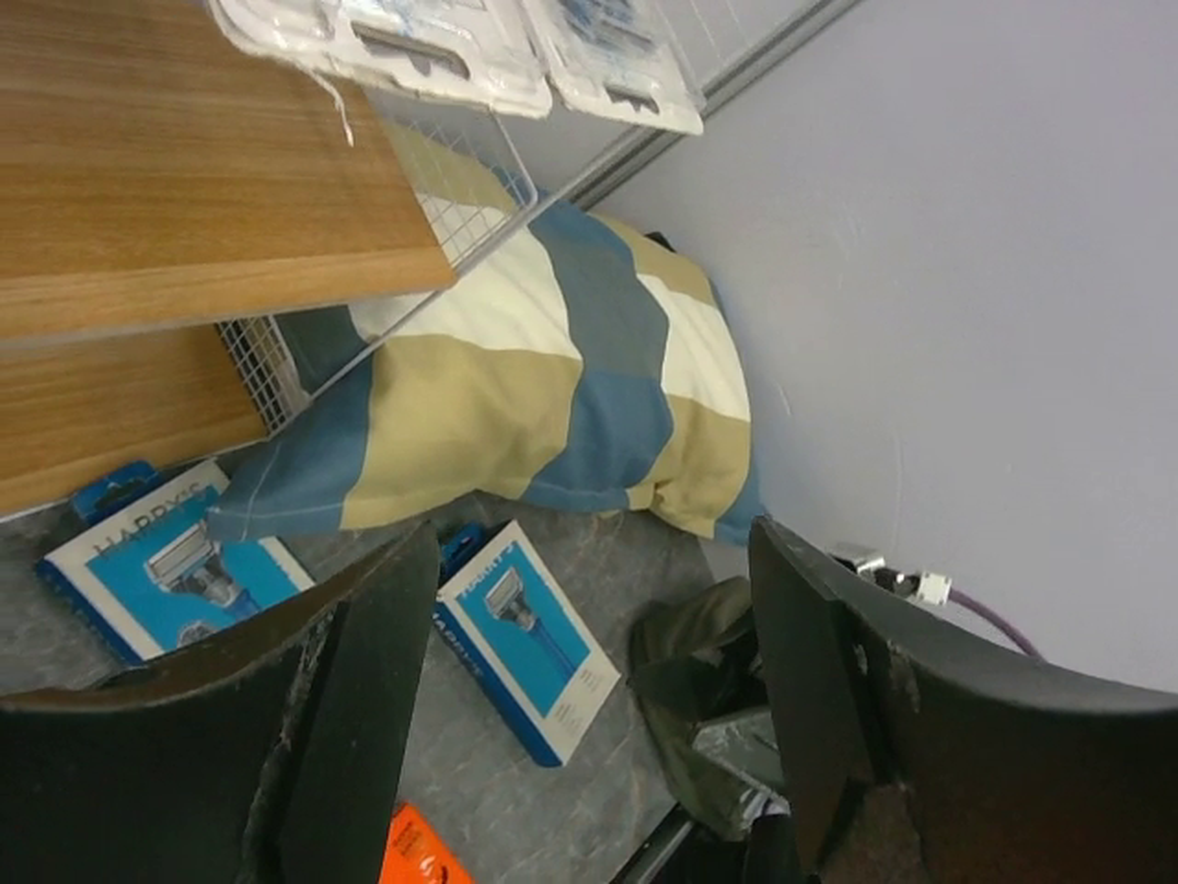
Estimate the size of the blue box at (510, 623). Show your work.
Real size ≈ 18.7 cm
Endpoints: (469, 562), (584, 733)
Apparent size = √((584 − 469)² + (733 − 562)²) = 206 px
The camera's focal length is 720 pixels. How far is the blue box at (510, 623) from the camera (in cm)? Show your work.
Depth = focal length × real size / apparent size = 720 × 18.7 / 206 = 65.4 cm
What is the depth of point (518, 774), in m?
0.615
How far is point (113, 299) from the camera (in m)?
0.263
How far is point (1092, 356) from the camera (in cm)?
70.9
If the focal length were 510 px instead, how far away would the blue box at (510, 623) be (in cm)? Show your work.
Depth = focal length × real size / apparent size = 510 × 18.7 / 206 = 46.3 cm
